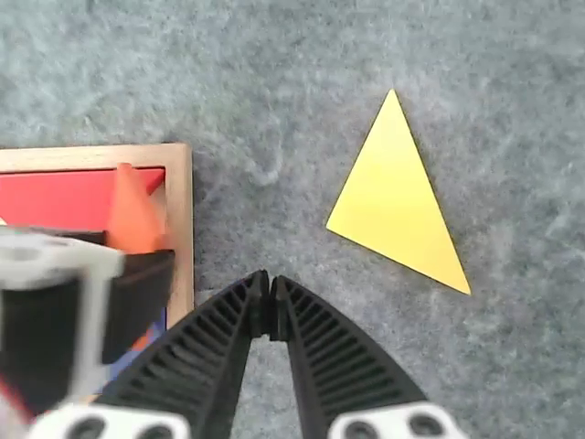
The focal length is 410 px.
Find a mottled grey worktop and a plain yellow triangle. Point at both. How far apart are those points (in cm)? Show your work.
Mottled grey worktop: pixel (275, 74), depth ≈ 19.9 cm
Plain yellow triangle: pixel (398, 202), depth ≈ 18.3 cm
Gap across the image ≈ 8.3 cm
Depth gap = 19.9 − 18.3 = 1.6 cm
Straight-line distance = √(gap across the image² + depth gap²) = √(8.3² + 1.6²) = 8.5 cm
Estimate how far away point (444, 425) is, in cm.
7.4
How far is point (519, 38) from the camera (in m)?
0.193
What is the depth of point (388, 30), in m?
0.197
